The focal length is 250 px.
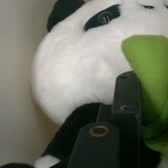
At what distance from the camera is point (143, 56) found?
10.3cm

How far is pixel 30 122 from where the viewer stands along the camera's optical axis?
16.3cm

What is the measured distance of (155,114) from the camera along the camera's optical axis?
92 millimetres

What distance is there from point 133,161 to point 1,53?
10.8 centimetres

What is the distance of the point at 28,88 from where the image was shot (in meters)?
0.173

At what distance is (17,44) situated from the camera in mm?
171

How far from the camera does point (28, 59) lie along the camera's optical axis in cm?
17.9

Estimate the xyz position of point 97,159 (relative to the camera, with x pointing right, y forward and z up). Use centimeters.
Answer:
(0.3, 6.0, -1.8)

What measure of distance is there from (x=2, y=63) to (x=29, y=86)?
1.03 inches

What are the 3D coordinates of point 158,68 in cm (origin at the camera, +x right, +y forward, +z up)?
(3.0, 9.7, 0.6)

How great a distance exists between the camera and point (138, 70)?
0.333 feet

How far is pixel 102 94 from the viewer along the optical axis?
12.2cm

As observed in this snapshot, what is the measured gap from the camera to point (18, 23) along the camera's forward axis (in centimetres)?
17.6

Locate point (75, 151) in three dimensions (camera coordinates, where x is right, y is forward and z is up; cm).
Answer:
(-0.2, 6.3, -1.6)
